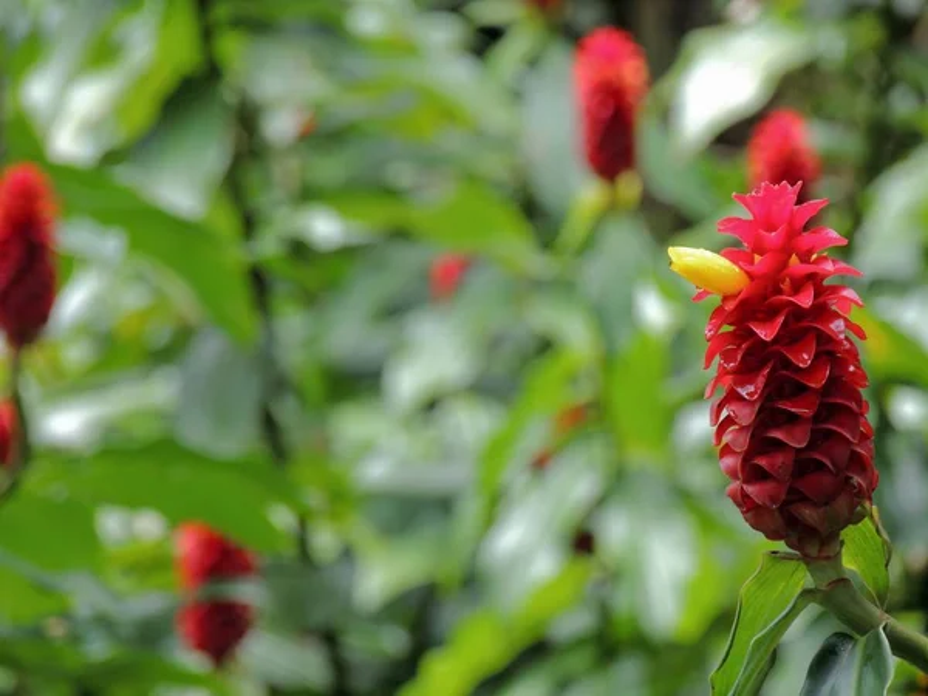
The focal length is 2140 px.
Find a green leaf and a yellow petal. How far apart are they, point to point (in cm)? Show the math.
Green leaf: at (181, 489), depth ≈ 113.9 cm
Yellow petal: at (707, 269), depth ≈ 74.6 cm
Difference across the image ≈ 25.7 cm
Depth difference = 113.9 − 74.6 = 39.3 cm
Straight-line distance = √(difference across the image² + depth difference²) = √(25.7² + 39.3²) = 47.0 cm
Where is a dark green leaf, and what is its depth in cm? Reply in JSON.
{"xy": [167, 245], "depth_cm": 124.1}
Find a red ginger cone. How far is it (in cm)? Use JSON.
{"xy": [788, 373], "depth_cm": 75.0}
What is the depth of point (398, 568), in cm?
142.3
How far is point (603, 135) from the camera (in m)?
1.338
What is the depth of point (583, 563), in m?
1.323
